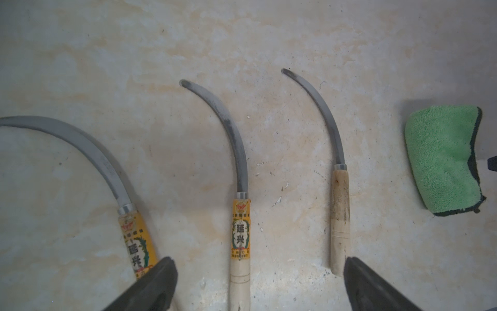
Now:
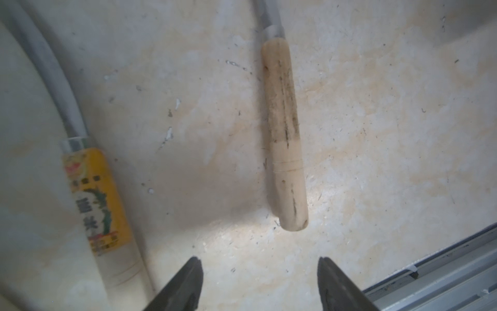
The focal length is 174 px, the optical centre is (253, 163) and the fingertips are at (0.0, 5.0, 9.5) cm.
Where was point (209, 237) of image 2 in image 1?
[285, 269]
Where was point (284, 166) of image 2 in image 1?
[341, 234]
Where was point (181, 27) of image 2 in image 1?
[297, 151]
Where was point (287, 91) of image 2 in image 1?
[347, 195]
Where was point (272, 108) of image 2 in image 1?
[338, 201]
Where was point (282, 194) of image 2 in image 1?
[338, 251]
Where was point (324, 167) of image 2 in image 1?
[357, 241]
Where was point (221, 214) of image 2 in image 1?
[295, 255]
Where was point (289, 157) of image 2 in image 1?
[345, 230]
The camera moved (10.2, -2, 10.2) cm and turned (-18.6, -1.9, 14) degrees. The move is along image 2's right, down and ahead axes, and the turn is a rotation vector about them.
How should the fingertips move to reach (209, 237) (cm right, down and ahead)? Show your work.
Same point in image 1: (285, 269)
Lens distortion: small
Without the rotation = (285, 269) rotated by (18.6, 1.9, -14) degrees = (302, 194)
Disparity in x = 302 - 209 = 93 px
Pixels from centre = 302 - 253 = 49 px
Depth = (focal length * move right - pixels from centre * move ahead) / disparity = (174 * 10.2 - 49 * 10.2) / 93 = (1774.8 - 499.8) / 93 = 1275 / 93 = 13.7 cm
Right of the camera ~ -3.6 cm
Down from the camera ~ 5.4 cm
Offset = (right, down, depth) - fingertips = (-3.6, 5.4, 13.7) - (0.0, 5.0, 9.5) = (-3.6, 0.4, 4.2) cm
Between the fingers? no
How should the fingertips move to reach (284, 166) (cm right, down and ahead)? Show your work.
Same point in image 1: (341, 234)
Lens distortion: small
Without the rotation = (341, 234) rotated by (18.6, 1.9, -14) degrees = (351, 153)
Disparity in x = 351 - 284 = 67 px
Pixels from centre = 351 - 253 = 98 px
Depth = (focal length * move right - pixels from centre * move ahead) / disparity = (174 * 10.2 - 98 * 10.2) / 67 = (1774.8 - 999.6) / 67 = 775.2 / 67 = 11.6 cm
Right of the camera = (x - centre x) * depth / focal length = (284 - 253) * 11.6 / 174 = 2.1 cm
Down from the camera = (y - centre y) * depth / focal length = (166 - 163) * 11.6 / 174 = 0.2 cm
Offset = (right, down, depth) - fingertips = (2.1, 0.2, 11.6) - (0.0, 5.0, 9.5) = (2.1, -4.8, 2.1) cm
Between the fingers? no
